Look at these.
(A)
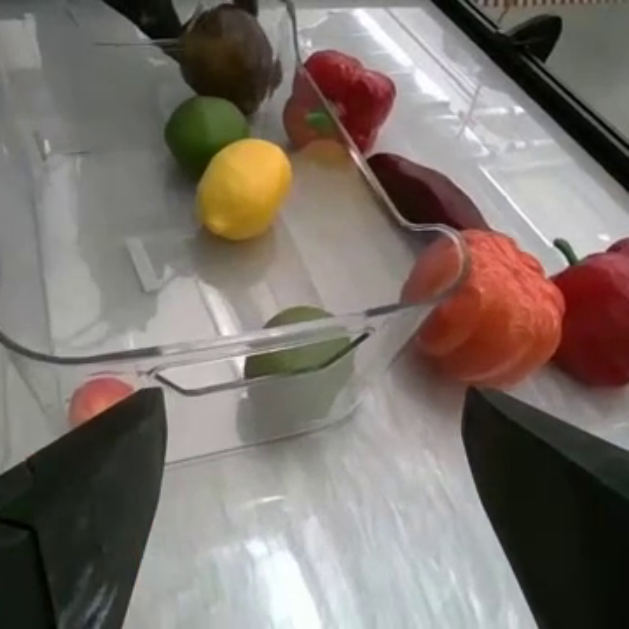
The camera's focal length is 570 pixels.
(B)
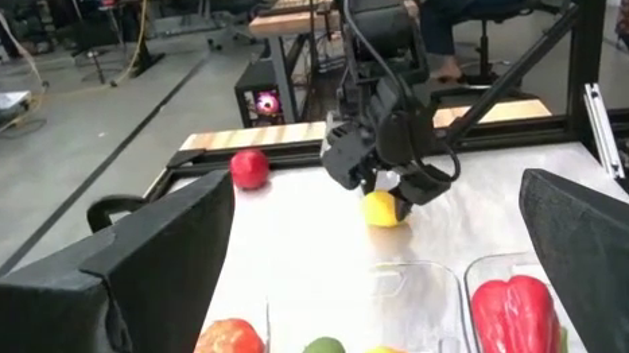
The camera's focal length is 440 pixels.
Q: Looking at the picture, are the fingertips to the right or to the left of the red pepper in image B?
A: left
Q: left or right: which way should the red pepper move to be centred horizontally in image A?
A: left
